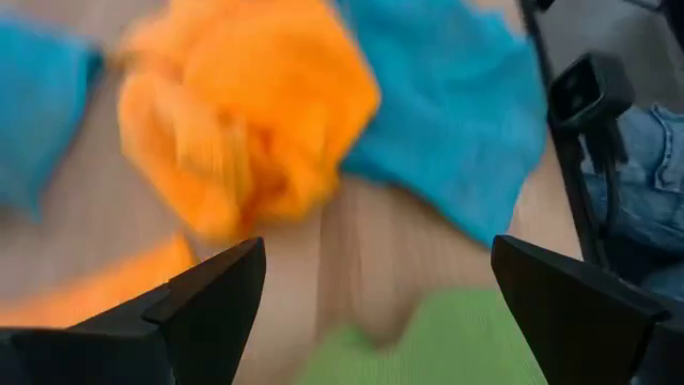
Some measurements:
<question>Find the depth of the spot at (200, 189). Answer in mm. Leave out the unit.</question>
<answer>185</answer>
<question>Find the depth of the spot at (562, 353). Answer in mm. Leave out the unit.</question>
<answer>76</answer>
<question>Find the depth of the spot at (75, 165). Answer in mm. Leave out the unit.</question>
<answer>208</answer>
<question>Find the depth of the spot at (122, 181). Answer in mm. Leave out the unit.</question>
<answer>210</answer>
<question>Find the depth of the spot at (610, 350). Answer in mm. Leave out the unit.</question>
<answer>63</answer>
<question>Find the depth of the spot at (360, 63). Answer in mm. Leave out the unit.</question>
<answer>212</answer>
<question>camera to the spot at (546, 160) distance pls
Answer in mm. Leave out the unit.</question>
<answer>279</answer>
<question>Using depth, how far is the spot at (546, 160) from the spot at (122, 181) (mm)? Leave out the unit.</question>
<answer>308</answer>
